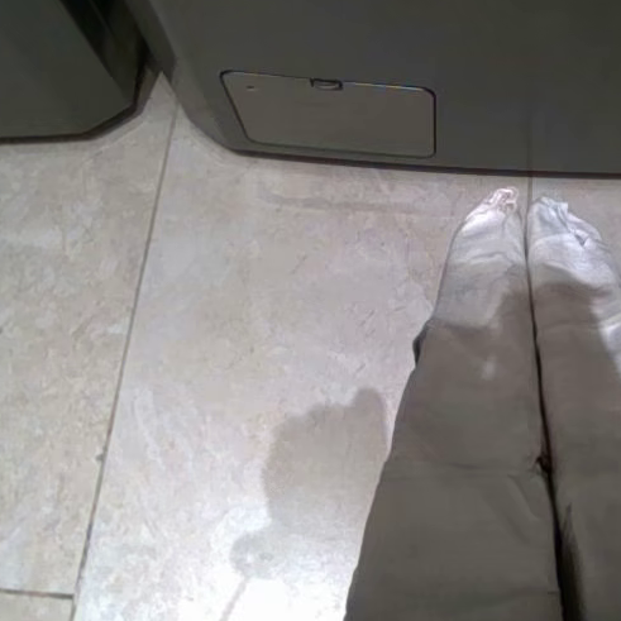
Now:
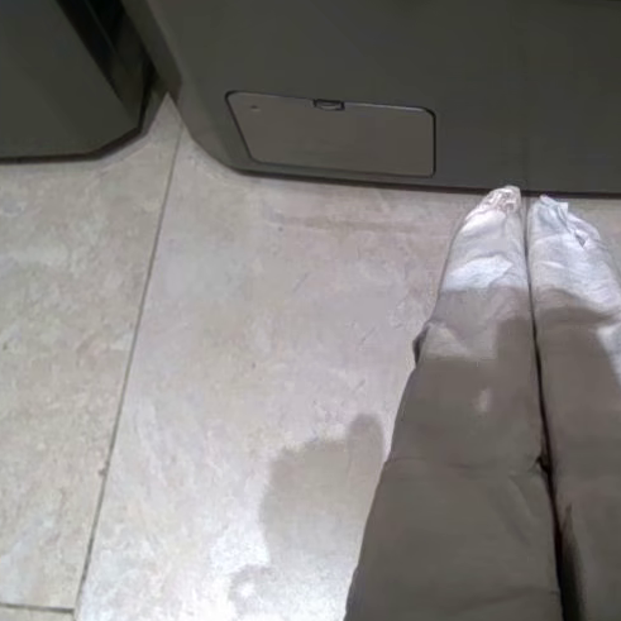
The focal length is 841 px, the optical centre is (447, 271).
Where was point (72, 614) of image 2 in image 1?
[72, 599]
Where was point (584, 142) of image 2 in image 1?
[588, 122]
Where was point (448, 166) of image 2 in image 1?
[449, 146]
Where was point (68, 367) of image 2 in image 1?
[65, 351]
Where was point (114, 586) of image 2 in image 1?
[113, 571]
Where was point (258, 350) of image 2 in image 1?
[256, 334]
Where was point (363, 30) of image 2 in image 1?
[361, 9]
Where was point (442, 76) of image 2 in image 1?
[442, 55]
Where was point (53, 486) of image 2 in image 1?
[51, 471]
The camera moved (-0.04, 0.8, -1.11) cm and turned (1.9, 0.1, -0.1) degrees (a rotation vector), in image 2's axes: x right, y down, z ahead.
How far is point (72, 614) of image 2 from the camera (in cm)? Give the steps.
In image 1: (72, 599)
Lens distortion: small
Corrected for the turn = (72, 599) rotated by (-1.9, -0.1, 0.1) degrees = (64, 631)
Shift in y = 631 - 614 = 17 px
Pixels from centre = 631 - 271 = 360 px
Depth = (focal length * move down - pixels from centre * move ahead) / shift = (841 * 0.8 - 360 * (-1.11)) / 17 = (672.8 - (-399.6)) / 17 = 1072.4 / 17 = 63.1 cm
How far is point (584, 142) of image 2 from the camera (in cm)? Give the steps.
In image 1: (588, 122)
Lens distortion: small
Corrected for the turn = (588, 122) rotated by (-1.9, -0.1, 0.1) degrees = (586, 151)
Shift in y = 151 - 142 = 9 px, too small to triangulate
Estimated depth: about 66.4 cm
